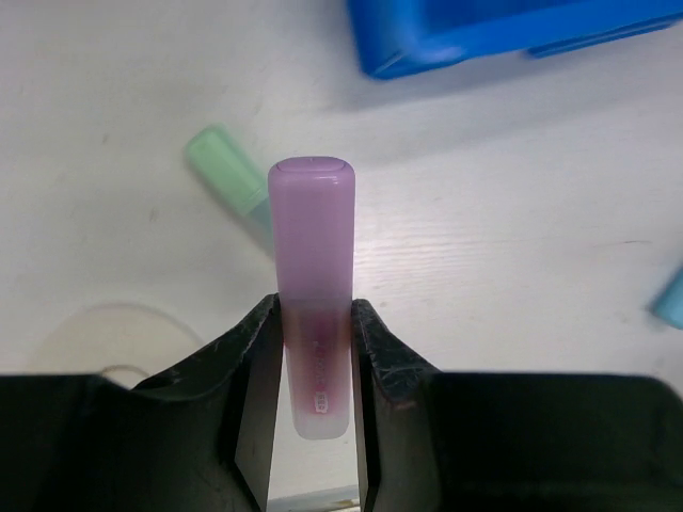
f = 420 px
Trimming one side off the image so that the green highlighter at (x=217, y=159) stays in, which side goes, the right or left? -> right
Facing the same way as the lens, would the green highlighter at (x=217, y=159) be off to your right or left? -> left
